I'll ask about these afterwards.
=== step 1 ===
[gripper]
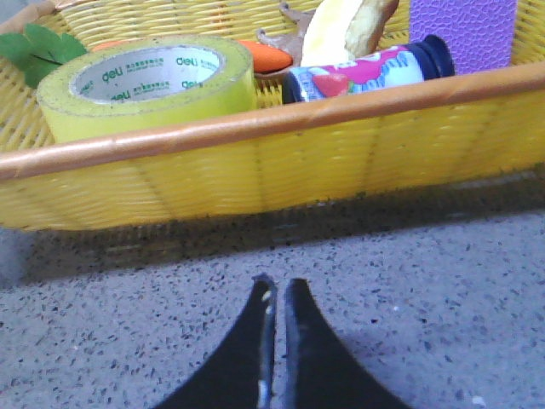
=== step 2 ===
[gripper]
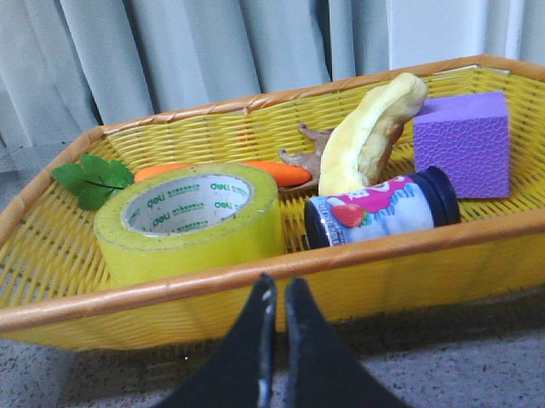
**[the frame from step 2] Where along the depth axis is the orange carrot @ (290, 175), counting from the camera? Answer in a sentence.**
The orange carrot @ (290, 175) appears at a camera distance of 13.3 in.

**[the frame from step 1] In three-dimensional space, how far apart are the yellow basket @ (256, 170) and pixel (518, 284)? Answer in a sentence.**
The estimated distance from pixel (518, 284) to the yellow basket @ (256, 170) is 4.3 in.

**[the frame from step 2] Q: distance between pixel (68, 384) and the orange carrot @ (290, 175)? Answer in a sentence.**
The Euclidean distance from pixel (68, 384) to the orange carrot @ (290, 175) measures 8.0 in.

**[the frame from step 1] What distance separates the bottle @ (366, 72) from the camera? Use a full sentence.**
The distance between the camera and the bottle @ (366, 72) comes out to 8.0 in.

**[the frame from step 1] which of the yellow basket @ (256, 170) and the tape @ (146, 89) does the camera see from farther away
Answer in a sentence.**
Seen from the camera, of the yellow basket @ (256, 170) and the tape @ (146, 89) the further one is the tape.

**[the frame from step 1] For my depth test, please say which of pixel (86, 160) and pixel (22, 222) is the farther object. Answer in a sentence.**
Of pixel (86, 160) and pixel (22, 222), the one with the larger depth is pixel (22, 222).

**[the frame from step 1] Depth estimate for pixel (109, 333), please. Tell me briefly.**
Pixel (109, 333) appears at a camera distance of 6.4 in.

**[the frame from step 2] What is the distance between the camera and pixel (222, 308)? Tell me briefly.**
From the lens, pixel (222, 308) is about 7.1 in away.

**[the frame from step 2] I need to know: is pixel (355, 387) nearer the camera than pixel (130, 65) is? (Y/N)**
Y.

